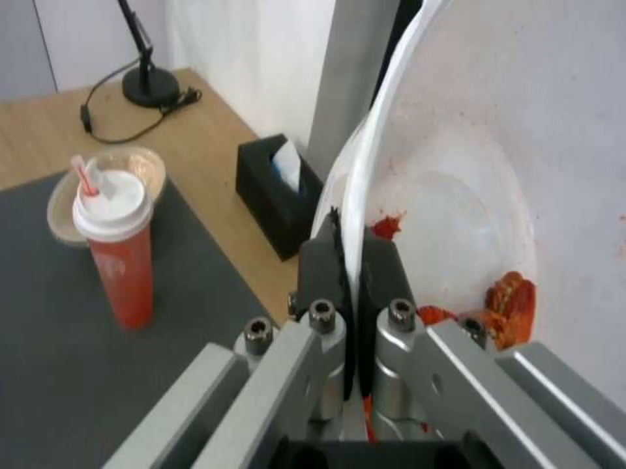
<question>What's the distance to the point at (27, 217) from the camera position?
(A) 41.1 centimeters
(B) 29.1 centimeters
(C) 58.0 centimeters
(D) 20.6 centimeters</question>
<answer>(C) 58.0 centimeters</answer>
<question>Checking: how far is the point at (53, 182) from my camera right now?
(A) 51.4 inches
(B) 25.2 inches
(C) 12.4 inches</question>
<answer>(B) 25.2 inches</answer>
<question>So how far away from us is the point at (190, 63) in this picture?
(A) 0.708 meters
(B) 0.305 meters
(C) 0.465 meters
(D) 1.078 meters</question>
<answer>(D) 1.078 meters</answer>
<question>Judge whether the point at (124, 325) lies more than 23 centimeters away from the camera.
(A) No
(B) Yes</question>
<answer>(B) Yes</answer>
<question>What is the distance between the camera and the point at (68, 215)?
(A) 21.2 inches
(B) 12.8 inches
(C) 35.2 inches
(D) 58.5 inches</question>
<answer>(A) 21.2 inches</answer>
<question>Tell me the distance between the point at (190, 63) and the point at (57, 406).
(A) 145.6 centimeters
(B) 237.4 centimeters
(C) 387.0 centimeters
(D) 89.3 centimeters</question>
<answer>(D) 89.3 centimeters</answer>
